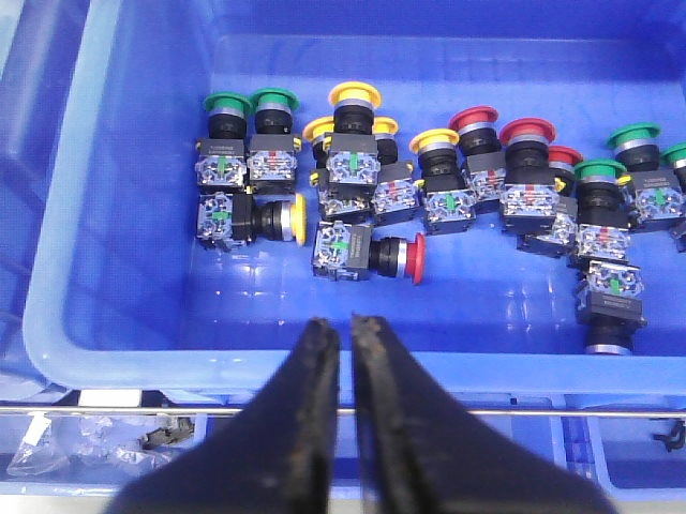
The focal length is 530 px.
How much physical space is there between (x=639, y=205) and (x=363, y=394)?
0.35m

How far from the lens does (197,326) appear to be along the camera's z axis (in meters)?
0.36

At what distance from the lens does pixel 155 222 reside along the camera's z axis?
12.29 inches

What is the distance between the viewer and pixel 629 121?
436mm

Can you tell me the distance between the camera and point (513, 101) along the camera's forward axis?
44.1cm

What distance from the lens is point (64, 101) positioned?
30.0 centimetres

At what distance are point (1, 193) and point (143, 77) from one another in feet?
0.31

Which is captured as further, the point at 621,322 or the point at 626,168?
the point at 626,168

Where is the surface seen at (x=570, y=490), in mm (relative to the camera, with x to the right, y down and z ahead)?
(23, 26, 53)

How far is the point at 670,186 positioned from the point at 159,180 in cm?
35.1

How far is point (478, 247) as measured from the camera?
395 millimetres

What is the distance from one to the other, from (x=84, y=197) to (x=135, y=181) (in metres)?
0.06

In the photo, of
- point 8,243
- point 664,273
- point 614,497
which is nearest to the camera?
point 8,243

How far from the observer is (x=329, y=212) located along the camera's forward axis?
1.210ft

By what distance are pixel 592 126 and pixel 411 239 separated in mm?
181

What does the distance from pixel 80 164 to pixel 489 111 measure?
0.29 meters

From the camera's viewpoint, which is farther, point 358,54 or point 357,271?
point 358,54

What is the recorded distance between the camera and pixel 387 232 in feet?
1.30

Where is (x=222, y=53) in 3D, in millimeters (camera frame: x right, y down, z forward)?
(-102, -153, 446)

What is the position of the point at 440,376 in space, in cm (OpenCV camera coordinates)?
(3.8, 5.5, 20.7)

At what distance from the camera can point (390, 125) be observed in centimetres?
39.7

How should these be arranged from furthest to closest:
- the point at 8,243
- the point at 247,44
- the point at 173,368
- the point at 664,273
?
the point at 247,44
the point at 664,273
the point at 8,243
the point at 173,368

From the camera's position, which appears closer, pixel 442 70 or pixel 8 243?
pixel 8 243
